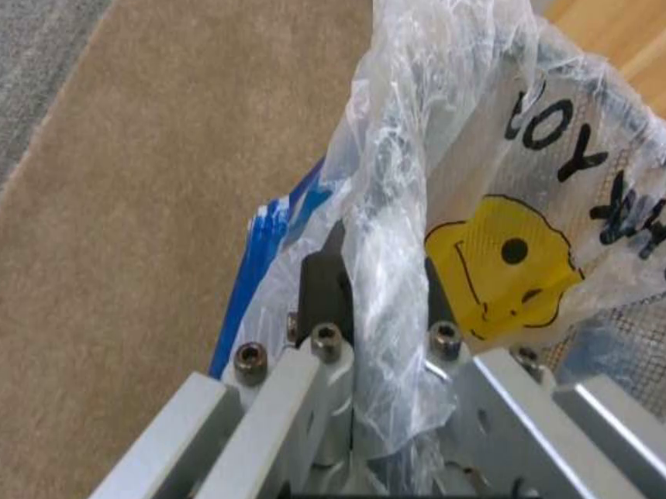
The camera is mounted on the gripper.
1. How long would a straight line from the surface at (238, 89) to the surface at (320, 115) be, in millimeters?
143 millimeters
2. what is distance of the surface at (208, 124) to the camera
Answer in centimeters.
53.9 centimeters
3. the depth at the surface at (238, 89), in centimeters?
58.4 centimeters
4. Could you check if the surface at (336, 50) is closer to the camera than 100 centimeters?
Yes
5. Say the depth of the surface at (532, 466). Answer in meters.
0.071 meters
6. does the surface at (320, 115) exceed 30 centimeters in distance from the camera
Yes
